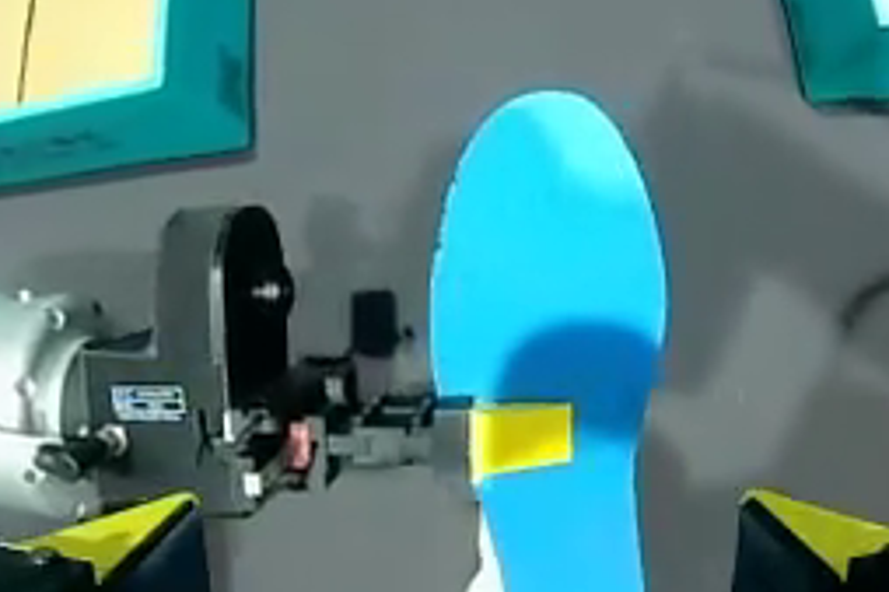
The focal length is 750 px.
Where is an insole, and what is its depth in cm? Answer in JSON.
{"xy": [551, 257], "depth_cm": 27.1}
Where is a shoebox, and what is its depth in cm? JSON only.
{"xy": [40, 5], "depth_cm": 55.5}
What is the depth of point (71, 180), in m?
0.535
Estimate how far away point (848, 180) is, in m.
0.472
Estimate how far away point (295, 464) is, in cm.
24.5
